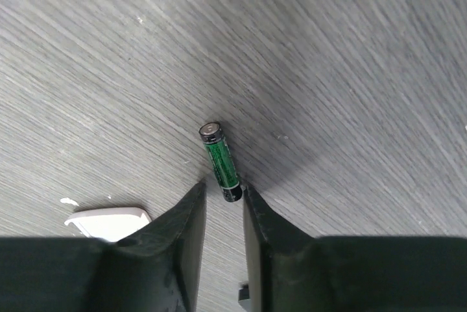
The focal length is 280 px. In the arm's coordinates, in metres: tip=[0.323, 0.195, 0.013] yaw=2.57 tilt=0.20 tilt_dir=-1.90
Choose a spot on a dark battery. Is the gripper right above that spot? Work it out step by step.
Dark battery: at (211, 132)
Where the gripper would land: (223, 188)
Gap right in the picture ≈ -0.005 m
Gap up in the picture ≈ 0.039 m
Picture right, in the arm's axes = (cos(yaw), sin(yaw)) = (cos(2.57), sin(2.57)) = (-0.841, 0.541)
Picture up, in the arm's axes = (-sin(yaw), cos(yaw)) = (-0.541, -0.841)
Move = gap right × picture right + gap up × picture up = -0.005 × (-0.841, 0.541) + 0.039 × (-0.541, -0.841) = (-0.017, -0.036) m
New position = tip + move = (0.323, 0.195) + (-0.017, -0.036) = (0.306, 0.159) m
Length of the move = √((-0.017)² + (-0.036)²) = 0.040 m
Lined up (within 0.02 m)? 0.040 ≥ 0.02, so no
